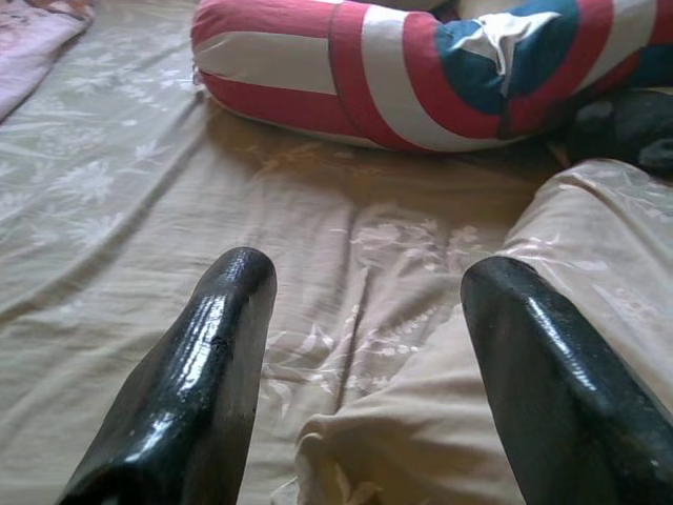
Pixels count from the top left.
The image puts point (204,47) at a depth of 648 millimeters.
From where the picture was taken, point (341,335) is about 449 millimeters away.
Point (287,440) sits 368 millimeters from the camera.
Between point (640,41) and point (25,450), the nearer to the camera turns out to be point (25,450).
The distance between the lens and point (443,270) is 542 millimeters.
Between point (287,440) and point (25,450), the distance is 208 millimeters.
